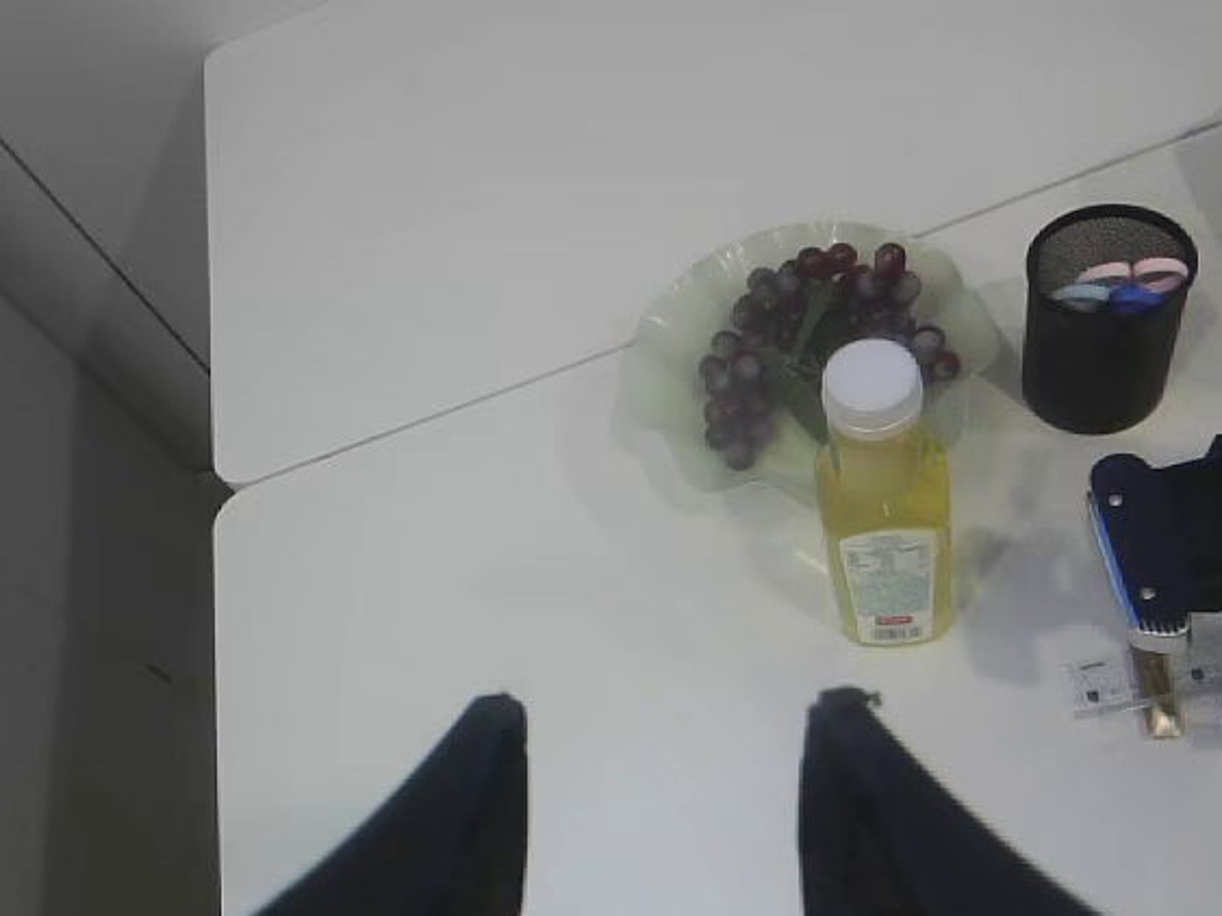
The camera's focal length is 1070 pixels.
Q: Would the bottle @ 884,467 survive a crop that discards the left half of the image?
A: yes
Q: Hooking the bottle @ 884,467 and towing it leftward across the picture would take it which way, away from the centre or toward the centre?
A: toward the centre
